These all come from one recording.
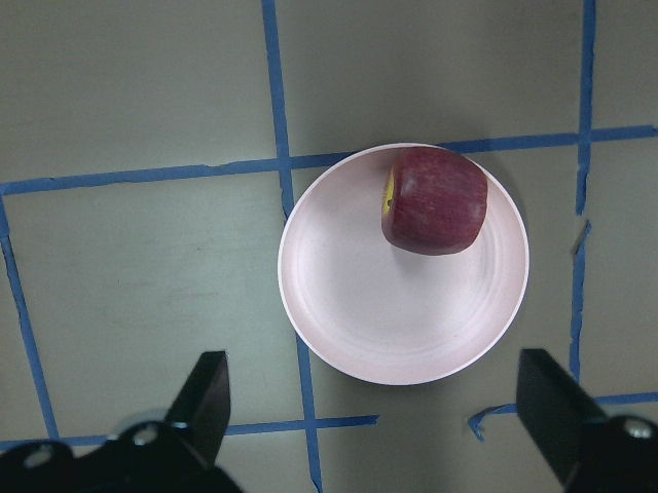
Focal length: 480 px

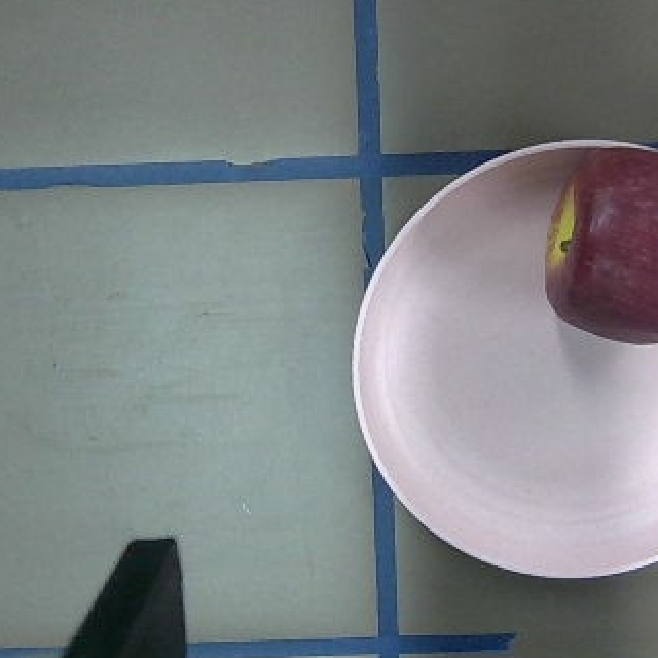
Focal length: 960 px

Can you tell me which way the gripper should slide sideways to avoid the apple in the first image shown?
left
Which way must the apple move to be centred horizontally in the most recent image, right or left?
left
